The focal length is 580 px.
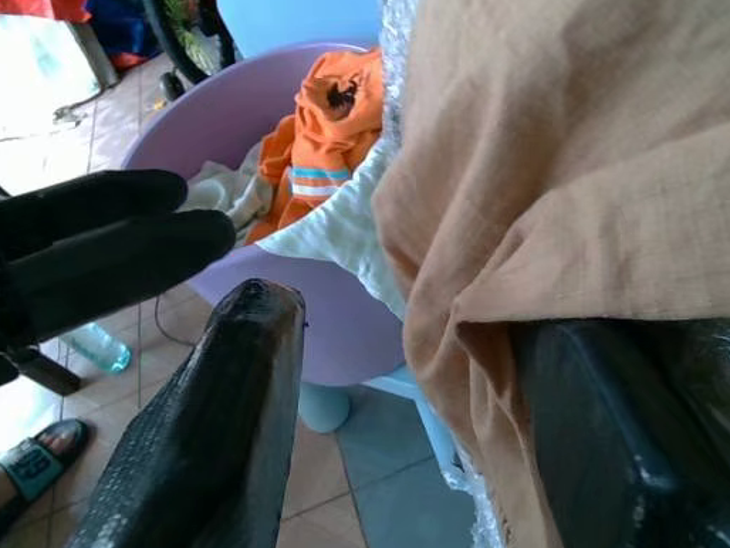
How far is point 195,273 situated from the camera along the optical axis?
0.651ft

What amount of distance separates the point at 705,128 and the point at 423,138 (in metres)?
0.052

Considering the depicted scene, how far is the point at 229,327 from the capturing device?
0.245 feet

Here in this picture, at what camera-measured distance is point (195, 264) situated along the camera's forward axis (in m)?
0.196

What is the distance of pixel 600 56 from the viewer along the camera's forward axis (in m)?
0.077

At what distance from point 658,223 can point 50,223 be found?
0.225 meters

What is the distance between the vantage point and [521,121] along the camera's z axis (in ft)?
0.277

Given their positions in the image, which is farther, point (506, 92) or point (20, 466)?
point (20, 466)

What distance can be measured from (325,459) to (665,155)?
0.916 m

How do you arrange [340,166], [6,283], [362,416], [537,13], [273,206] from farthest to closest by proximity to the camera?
[362,416], [273,206], [340,166], [6,283], [537,13]

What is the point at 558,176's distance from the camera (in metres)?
0.086

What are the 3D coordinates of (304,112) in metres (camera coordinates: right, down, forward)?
(-0.054, -0.143, 0.511)

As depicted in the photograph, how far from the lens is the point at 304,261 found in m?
0.474

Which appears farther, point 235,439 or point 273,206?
point 273,206

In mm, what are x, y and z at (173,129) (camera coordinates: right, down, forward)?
(-214, -162, 643)

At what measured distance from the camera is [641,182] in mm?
71

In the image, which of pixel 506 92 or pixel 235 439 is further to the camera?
pixel 506 92

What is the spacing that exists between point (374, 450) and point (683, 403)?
34.84 inches

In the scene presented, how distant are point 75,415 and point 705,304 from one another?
1270 millimetres

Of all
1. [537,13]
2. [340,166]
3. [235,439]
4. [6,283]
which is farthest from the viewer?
[340,166]

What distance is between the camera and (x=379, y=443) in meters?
0.910

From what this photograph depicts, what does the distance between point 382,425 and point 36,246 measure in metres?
0.757

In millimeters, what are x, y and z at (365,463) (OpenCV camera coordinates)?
(0, 294, 901)
